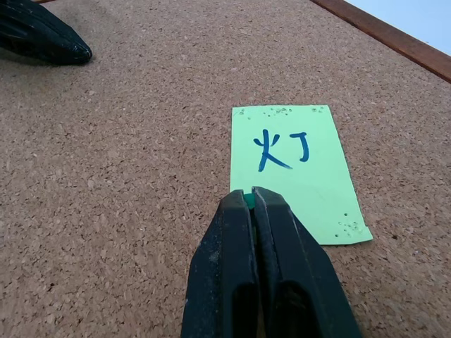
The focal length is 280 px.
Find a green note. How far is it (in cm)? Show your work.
Pixel: (303, 167)
Opposite edges: (230, 175), (349, 175)
Apparent size = 349 - 230 = 119 px
Real size ≈ 5.0 cm
Distance = focal length · real size / apparent size = 280 · 5.0 / 119 = 11.8 cm
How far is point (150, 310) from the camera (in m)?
0.088
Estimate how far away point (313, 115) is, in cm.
13.8
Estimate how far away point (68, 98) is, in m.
0.158
